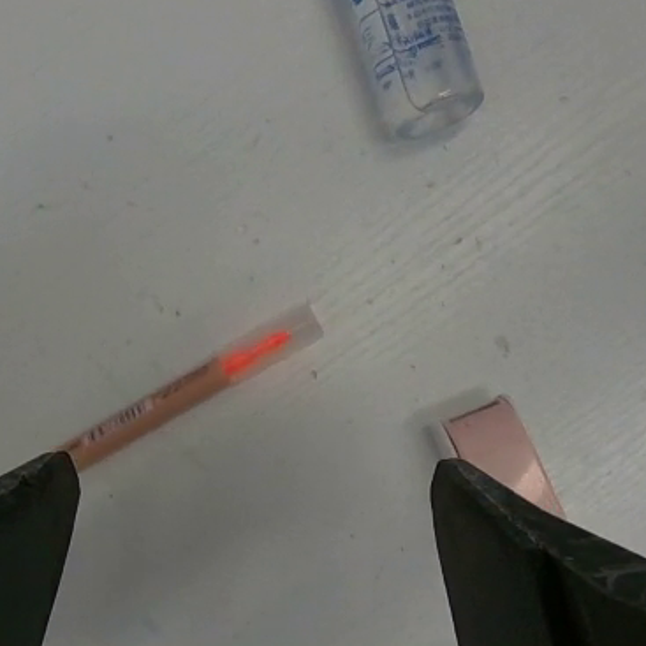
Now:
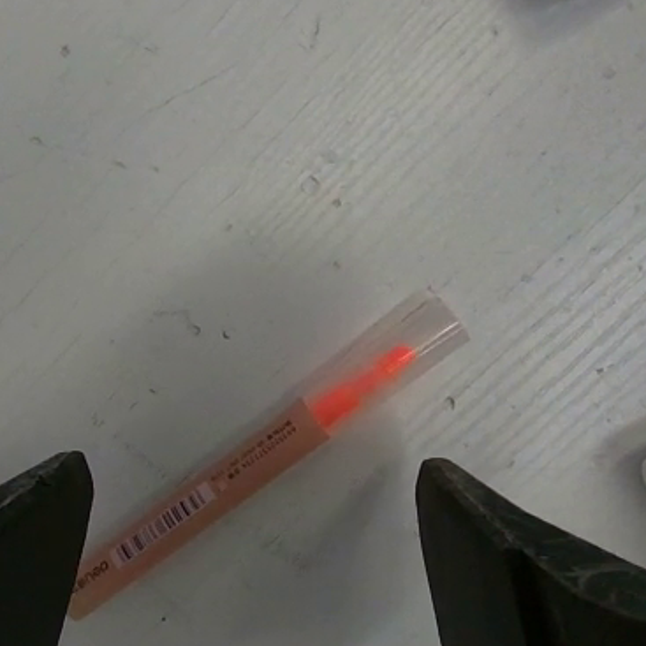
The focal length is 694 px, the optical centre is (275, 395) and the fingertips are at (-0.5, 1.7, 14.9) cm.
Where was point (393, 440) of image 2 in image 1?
[275, 393]
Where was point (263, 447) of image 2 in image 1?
[188, 383]
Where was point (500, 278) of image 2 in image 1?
[352, 299]
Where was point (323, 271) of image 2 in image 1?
[242, 282]
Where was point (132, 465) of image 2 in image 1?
[109, 389]
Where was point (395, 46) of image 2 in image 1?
[301, 155]
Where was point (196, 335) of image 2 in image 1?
[160, 311]
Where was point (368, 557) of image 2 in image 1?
[249, 468]
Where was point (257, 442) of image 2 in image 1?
[185, 380]
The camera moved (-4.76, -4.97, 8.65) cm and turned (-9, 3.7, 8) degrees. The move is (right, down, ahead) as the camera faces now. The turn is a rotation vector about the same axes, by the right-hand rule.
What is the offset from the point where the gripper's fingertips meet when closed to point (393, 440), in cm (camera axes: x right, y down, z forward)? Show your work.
Match in image 1: (275, 393)
Lens distortion: small
With the camera's turn undone = (275, 393) rotated by (9, -3.7, -8) degrees = (222, 286)
Shift in x = 222 - 393 = -171 px
Pixels from centre = 222 - 275 = -53 px
Depth = (focal length × move right - pixels from centre × move ahead) / shift = (694 × (-4.76) - (-53) × 8.65) / (-171) = (-3303.44 - (-458.45)) / (-171) = -2844.99 / (-171) = 16.6 cm
Right of the camera = (x - centre x) × depth / focal length = (393 - 275) × 16.6 / 694 = 2.8 cm
Down from the camera = (y - centre y) × depth / focal length = (440 - 395) × 16.6 / 694 = 1.1 cm
From the fingertips = (right, down, depth) - fingertips = (2.8, 1.1, 16.6) - (-0.5, 1.7, 14.9) = (3.3, -0.6, 1.7) cm
If I closed now, would that point be between the fingertips? no
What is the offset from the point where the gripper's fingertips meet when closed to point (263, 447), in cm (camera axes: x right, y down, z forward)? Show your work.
Match in image 1: (188, 383)
Lens distortion: small
With the camera's turn undone = (188, 383) rotated by (9, -3.7, -8) degrees = (132, 288)
Shift in y = 288 - 447 = -159 px
Pixels from centre = 288 - 395 = -107 px
Depth = (focal length × move down - pixels from centre × move ahead) / shift = (694 × (-4.97) - (-107) × 8.65) / (-159) = (-3449.18 - (-925.55)) / (-159) = -2523.63 / (-159) = 15.9 cm
Right of the camera = (x - centre x) × depth / focal length = (263 - 275) × 15.9 / 694 = -0.3 cm
Down from the camera = (y - centre y) × depth / focal length = (447 - 395) × 15.9 / 694 = 1.2 cm
From the fingertips = (right, down, depth) - fingertips = (-0.3, 1.2, 15.9) - (-0.5, 1.7, 14.9) = (0.2, -0.5, 1.0) cm
If I closed now, would that point be between the fingertips? maybe
